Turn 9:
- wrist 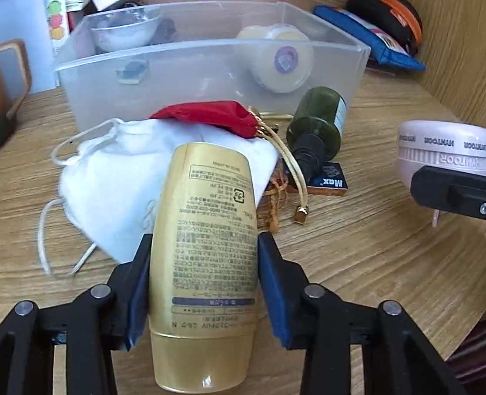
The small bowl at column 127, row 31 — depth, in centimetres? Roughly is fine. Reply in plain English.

Close to 25 centimetres.

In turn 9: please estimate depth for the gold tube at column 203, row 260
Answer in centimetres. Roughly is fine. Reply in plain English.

Roughly 9 centimetres from the viewpoint.

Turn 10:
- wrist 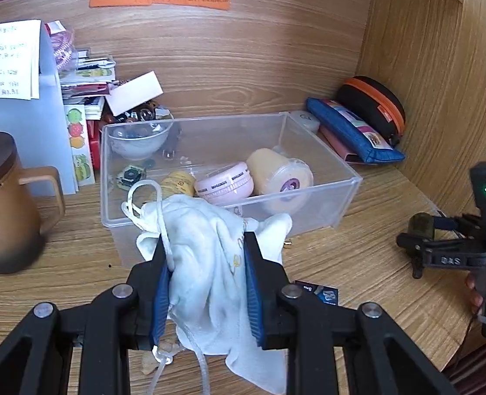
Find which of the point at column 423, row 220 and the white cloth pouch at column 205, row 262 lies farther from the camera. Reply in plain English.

That's the point at column 423, row 220.

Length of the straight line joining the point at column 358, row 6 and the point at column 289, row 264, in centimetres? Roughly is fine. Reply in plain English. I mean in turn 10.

About 51 centimetres.

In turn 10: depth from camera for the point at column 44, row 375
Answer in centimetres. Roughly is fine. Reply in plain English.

4 centimetres.

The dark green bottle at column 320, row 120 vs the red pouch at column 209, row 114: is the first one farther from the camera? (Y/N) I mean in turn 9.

Y.

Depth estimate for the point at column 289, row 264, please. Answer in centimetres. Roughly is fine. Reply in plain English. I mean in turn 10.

Estimated at 27 centimetres.

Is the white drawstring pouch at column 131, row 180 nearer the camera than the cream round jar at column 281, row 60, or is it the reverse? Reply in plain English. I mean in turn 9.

The white drawstring pouch is closest.

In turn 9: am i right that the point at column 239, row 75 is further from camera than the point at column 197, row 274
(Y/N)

Y.

